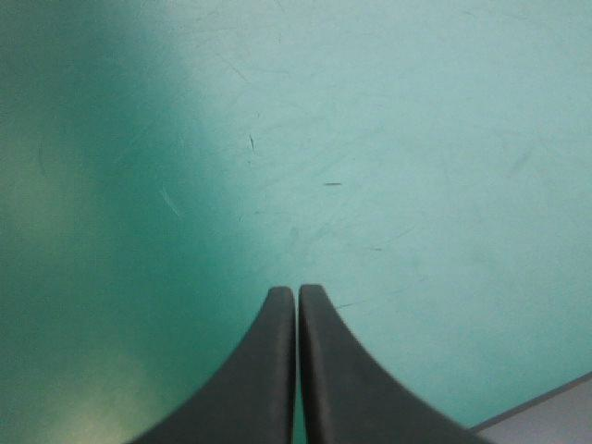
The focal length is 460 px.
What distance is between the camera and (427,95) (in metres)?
0.256

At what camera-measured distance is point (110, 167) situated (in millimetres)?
247

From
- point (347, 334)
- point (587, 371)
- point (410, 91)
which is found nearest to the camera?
point (347, 334)

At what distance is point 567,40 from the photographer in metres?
0.265

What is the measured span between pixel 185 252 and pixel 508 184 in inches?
6.64

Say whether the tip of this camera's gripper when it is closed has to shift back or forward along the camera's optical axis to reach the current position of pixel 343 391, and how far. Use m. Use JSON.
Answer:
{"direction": "back", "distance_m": 0.049}

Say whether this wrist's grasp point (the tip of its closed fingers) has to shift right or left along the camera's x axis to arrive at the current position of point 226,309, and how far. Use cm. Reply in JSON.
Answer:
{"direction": "left", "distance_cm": 3.3}

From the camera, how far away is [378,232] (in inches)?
9.10

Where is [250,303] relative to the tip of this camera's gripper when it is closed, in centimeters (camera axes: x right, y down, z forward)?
(-2.2, 1.9, 10.1)

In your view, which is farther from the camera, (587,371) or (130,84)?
(130,84)

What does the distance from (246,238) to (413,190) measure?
90 millimetres

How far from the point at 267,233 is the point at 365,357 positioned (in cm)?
15.3

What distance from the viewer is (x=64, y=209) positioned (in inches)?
9.45

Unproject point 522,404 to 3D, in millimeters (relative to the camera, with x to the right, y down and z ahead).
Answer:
(101, 90, 203)

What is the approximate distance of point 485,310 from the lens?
217mm

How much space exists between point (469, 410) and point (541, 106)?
0.162 metres

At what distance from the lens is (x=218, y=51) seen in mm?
270

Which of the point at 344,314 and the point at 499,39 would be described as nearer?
the point at 344,314

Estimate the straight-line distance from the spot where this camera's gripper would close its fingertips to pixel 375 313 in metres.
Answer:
0.107

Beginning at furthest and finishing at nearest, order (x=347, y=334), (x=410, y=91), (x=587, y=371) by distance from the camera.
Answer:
1. (x=410, y=91)
2. (x=587, y=371)
3. (x=347, y=334)

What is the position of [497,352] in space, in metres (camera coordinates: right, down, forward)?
(0.093, 0.070, 0.211)

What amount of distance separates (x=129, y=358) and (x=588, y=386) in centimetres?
20.8

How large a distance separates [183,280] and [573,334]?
0.184m

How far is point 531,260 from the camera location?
0.736 feet

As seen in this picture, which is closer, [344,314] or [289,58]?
[344,314]

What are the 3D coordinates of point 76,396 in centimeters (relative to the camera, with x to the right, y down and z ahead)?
(-9.8, 9.0, 21.0)

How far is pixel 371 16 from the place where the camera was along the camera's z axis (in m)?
0.275
